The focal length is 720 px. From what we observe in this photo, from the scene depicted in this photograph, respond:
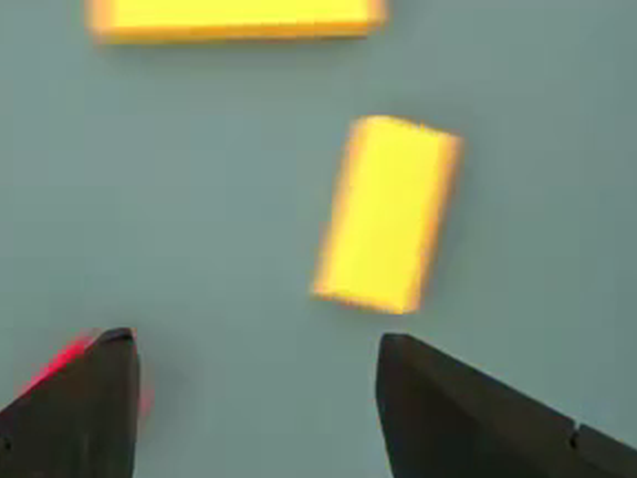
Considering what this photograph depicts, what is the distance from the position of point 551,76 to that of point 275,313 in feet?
0.428

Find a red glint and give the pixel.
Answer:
[63, 359]

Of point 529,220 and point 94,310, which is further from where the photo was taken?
point 529,220

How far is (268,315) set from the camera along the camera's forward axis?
241mm

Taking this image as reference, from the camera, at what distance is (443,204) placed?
0.259 m

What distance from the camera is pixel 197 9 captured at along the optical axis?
8.76 inches

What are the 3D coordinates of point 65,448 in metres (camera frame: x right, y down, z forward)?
(-0.024, 0.020, 0.065)

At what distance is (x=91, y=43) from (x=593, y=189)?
0.183m

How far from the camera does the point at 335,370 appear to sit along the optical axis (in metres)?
0.246

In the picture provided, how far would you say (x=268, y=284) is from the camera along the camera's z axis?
0.241 meters

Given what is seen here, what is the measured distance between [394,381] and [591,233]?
0.194m

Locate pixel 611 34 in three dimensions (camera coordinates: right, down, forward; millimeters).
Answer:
(104, -74, 279)

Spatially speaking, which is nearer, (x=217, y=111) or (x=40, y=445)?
(x=40, y=445)

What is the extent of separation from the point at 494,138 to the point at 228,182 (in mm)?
96

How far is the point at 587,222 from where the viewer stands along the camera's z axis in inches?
10.76

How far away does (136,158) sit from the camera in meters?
0.231

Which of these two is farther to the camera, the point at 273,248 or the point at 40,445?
the point at 273,248

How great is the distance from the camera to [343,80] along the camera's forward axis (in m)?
0.251
